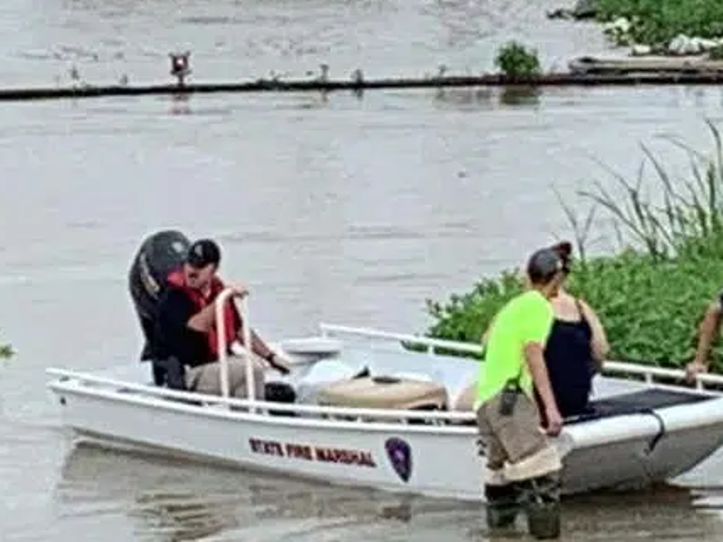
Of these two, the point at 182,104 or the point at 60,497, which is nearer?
the point at 60,497

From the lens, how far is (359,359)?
64.7ft

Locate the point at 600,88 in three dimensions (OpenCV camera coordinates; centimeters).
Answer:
(303, -231, 4303)

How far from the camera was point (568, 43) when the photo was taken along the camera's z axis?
1948 inches

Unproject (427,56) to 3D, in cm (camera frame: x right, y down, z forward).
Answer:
(95, -307, 4853)

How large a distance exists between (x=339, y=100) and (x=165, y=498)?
24.5 metres

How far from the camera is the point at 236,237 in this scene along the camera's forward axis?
2907cm

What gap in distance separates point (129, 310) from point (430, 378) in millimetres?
6313

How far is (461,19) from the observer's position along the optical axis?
55402mm

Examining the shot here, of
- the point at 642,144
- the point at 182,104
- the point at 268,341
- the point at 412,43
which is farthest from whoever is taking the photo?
the point at 412,43

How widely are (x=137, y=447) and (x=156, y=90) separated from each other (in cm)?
2496

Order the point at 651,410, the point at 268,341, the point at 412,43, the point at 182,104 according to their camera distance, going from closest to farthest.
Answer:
the point at 651,410, the point at 268,341, the point at 182,104, the point at 412,43

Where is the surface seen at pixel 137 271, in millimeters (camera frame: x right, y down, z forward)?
(-1279, 5, 19383)

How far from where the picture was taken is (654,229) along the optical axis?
82.8 feet

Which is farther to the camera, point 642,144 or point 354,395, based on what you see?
point 642,144

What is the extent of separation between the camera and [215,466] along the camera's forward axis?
60.9 feet

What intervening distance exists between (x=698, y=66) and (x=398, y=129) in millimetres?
6736

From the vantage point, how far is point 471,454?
667 inches

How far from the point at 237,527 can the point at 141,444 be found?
2.00 metres

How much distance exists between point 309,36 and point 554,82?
1021 centimetres

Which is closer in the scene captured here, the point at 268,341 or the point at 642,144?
the point at 268,341

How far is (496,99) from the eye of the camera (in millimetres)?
42084

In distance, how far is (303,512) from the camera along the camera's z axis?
57.0 feet
